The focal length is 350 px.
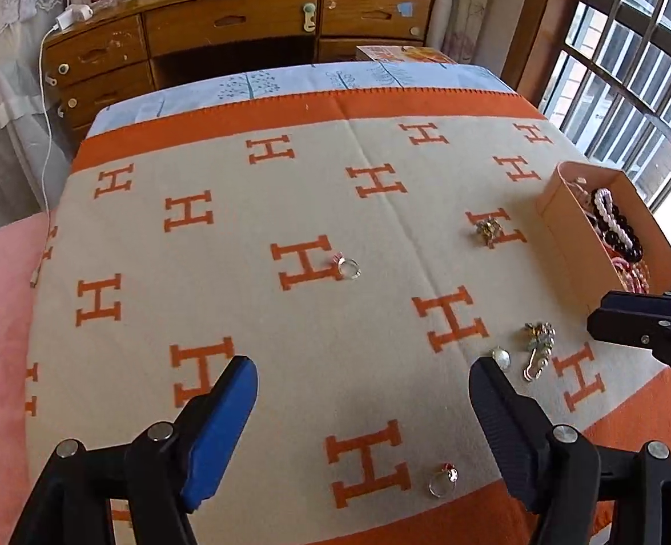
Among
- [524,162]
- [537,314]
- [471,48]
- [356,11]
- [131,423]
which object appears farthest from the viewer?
[471,48]

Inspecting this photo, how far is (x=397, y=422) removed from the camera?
7.86 inches

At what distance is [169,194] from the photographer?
0.301m

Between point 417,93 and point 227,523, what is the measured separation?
512 millimetres

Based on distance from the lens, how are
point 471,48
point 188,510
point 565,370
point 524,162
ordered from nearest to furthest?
point 188,510 → point 565,370 → point 524,162 → point 471,48

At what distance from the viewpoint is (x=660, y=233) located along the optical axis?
251mm

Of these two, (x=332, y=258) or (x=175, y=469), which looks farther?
(x=332, y=258)

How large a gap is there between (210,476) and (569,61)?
1117mm

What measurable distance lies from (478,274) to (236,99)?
362 mm

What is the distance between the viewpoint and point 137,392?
20.0 cm

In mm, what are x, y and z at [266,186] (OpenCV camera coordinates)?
(-63, -77, 309)

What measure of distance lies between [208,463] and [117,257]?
0.252 meters

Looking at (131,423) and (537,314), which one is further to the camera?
(537,314)

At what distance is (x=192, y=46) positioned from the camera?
2.588ft

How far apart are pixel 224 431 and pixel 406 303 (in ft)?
0.600

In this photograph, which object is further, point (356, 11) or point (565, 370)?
point (356, 11)

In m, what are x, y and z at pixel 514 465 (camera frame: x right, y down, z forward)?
(0.044, 0.049, 0.070)

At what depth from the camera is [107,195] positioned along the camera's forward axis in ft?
0.987

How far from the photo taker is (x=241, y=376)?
4.07 inches

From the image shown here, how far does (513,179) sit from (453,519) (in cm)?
33.0

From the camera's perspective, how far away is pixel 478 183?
0.328 meters

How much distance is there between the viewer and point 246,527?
0.159 m

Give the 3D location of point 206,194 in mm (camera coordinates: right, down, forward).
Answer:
(-119, -71, 302)
